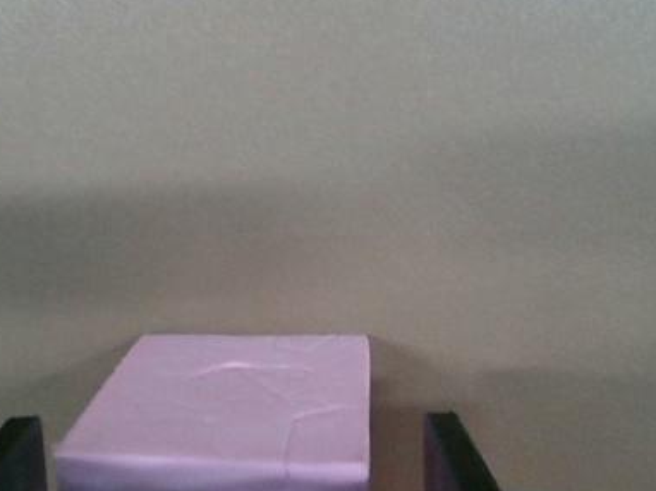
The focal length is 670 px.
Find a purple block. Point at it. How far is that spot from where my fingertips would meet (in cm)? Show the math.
Where the fingertips would meet: at (236, 424), depth ≈ 16.4 cm
Purple block: at (213, 464), depth ≈ 12.4 cm
Forward = object depth − fingertip depth = 12.4 − 16.4 = -4.0 cm
Right of the fingertips ≈ -0.2 cm
Down from the fingertips ≈ -0.7 cm
Straight-line distance = √(forward² + right² + down²) = √((-4.0)² + (-0.2)² + (-0.7)²) = 4.1 cm
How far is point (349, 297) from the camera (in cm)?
17.8
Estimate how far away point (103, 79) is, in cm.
17.5
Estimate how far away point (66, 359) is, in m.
0.190
